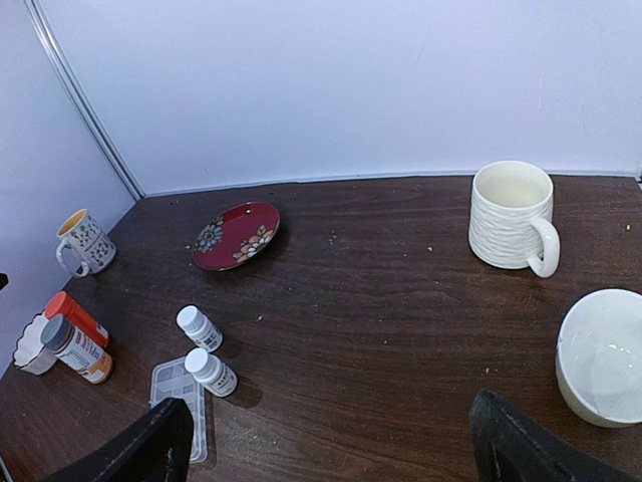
- Looking at this image, would you say the small white bottle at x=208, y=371 sits within 8 in of the gripper's fingertips in a direct line?
- Nope.
- In the frame, is the ribbed cream mug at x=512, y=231 to the right or to the left of the small white bottle?
- Right.
- To reach the small white bottle in this image, which way should the ribbed cream mug go vertically?
- Down.
